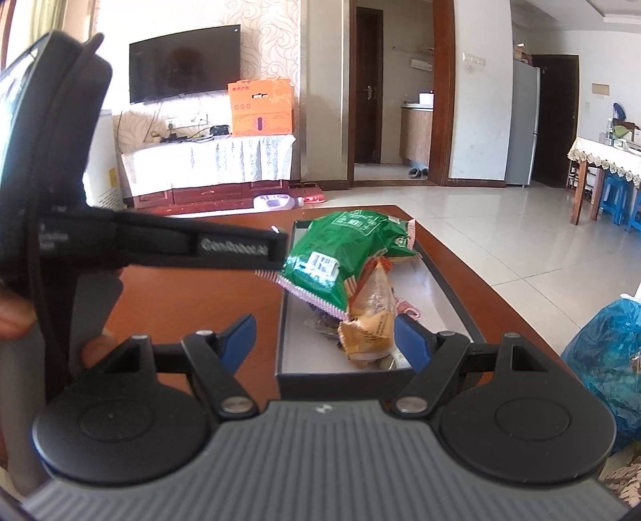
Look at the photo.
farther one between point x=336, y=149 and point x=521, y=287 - point x=336, y=149
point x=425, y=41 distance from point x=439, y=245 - 4.019 m
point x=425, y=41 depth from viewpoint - 3.164 m
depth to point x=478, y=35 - 2.126 m
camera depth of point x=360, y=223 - 0.261 m
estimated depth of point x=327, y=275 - 0.239 m
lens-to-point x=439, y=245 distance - 0.469 m
